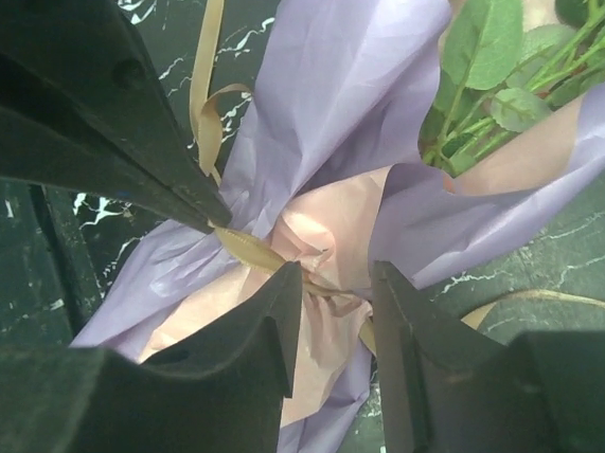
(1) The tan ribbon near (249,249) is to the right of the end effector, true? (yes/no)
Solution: no
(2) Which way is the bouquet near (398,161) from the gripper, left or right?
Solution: Confirmed: right.
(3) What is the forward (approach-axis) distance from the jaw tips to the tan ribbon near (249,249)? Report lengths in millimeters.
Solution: 18 mm ahead.
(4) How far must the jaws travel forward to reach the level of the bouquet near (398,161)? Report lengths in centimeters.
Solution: About 4.2 cm, forward only.
